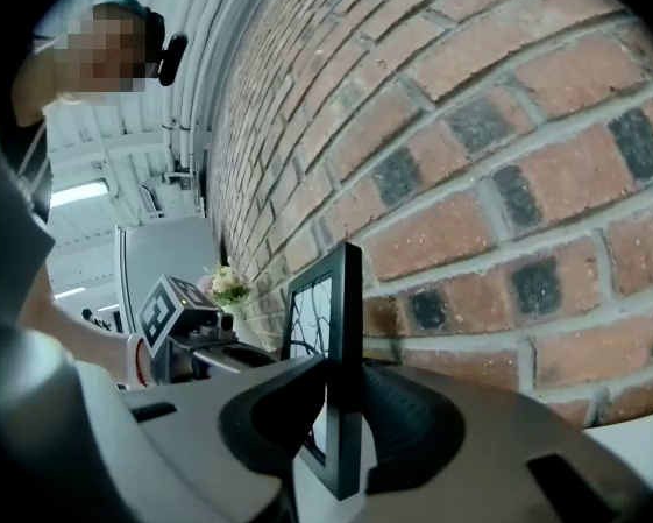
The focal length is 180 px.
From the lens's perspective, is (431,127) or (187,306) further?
(187,306)

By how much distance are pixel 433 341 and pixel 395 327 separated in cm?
4.1

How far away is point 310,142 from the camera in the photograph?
0.219 m

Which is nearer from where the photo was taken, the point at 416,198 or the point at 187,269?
the point at 416,198

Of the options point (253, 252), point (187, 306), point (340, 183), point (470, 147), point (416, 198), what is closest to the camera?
point (470, 147)

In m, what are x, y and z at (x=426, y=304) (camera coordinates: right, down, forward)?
(0.085, 0.036, 0.132)

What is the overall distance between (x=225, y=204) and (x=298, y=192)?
2.477 feet

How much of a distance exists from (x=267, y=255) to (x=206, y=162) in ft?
7.510

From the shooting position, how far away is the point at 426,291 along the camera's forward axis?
131 millimetres

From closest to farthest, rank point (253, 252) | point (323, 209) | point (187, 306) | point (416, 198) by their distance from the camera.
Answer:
point (416, 198) < point (187, 306) < point (323, 209) < point (253, 252)

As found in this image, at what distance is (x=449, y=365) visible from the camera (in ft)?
0.385

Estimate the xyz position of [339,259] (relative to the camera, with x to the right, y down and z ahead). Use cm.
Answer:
(0.8, -0.2, 11.4)

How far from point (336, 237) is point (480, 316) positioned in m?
0.165

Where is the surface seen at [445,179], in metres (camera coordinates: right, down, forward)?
(0.086, -0.061, 0.106)

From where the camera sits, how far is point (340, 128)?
0.571ft

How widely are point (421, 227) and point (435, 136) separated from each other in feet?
0.239

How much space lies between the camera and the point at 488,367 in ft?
0.298

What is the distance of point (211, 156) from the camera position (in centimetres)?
133.2

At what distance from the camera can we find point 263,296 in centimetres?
50.5

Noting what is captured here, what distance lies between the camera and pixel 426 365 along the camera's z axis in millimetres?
136

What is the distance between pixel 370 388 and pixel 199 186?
270.1 centimetres

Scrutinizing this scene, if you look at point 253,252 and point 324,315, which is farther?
point 253,252

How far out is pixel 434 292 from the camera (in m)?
0.125
